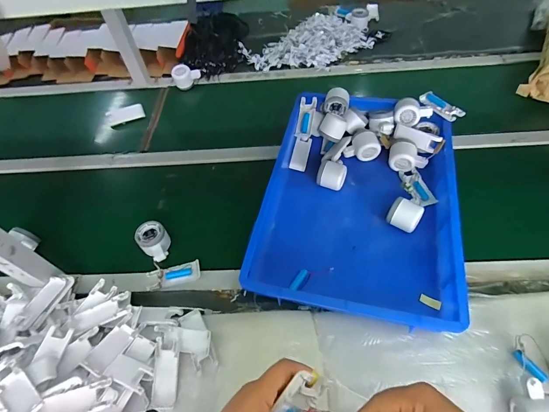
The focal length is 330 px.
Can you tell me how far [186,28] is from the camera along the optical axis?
1148mm

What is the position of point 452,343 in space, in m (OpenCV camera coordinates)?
(0.293, 0.227, 0.545)

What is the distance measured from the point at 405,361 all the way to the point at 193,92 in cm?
90.2

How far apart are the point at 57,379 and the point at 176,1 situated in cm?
54.9

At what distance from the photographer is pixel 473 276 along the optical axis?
61.6 centimetres

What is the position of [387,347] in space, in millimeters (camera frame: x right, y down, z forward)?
(188, 236, 554)

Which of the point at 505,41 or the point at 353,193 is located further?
the point at 505,41

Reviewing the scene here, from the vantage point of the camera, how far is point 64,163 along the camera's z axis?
34.12 inches

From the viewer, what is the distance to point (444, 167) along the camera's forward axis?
699 mm

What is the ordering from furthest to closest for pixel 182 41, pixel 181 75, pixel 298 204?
pixel 182 41
pixel 181 75
pixel 298 204

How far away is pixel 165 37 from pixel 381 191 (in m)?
0.955

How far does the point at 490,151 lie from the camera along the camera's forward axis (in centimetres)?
79.6

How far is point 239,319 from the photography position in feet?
1.949

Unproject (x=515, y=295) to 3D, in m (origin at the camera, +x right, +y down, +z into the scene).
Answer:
(0.416, 0.155, 0.572)

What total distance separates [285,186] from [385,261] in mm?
271

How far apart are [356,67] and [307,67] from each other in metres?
0.155

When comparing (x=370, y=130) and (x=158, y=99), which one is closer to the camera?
(x=370, y=130)

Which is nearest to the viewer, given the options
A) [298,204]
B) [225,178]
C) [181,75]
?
[298,204]

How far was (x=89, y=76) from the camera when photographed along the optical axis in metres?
1.114

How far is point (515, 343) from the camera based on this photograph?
51.7 cm

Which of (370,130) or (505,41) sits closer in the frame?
(370,130)

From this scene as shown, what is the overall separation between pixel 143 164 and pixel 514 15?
4.344ft

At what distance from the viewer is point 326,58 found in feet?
3.415
